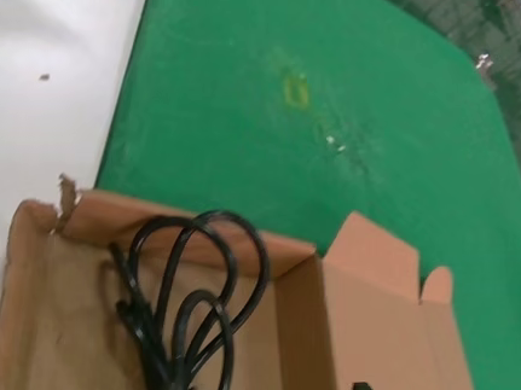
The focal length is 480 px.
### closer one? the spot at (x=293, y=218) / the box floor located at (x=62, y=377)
box floor located at (x=62, y=377)

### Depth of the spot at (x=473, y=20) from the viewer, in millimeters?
3456

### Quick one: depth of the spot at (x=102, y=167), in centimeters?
35

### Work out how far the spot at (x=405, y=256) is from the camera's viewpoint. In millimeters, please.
446

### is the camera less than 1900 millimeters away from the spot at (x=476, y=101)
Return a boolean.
true

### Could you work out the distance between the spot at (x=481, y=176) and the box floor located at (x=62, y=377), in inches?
23

